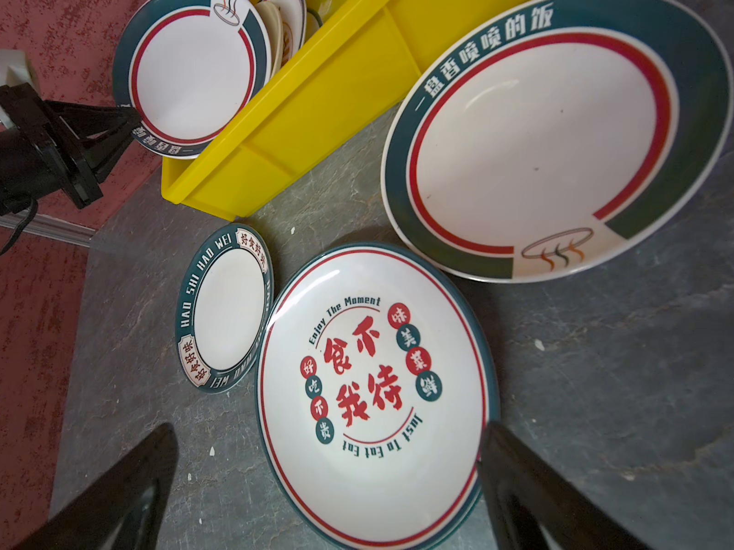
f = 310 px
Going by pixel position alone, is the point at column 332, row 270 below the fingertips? no
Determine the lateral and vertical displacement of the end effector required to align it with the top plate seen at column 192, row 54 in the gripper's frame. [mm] 134 mm to the left, 130 mm up
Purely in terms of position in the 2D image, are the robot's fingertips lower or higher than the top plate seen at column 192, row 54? lower
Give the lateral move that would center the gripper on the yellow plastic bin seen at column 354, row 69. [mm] 22 mm to the right
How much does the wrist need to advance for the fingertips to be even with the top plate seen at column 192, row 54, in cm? approximately 30.2 cm
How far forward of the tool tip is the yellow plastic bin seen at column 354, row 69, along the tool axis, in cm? approximately 21.1 cm
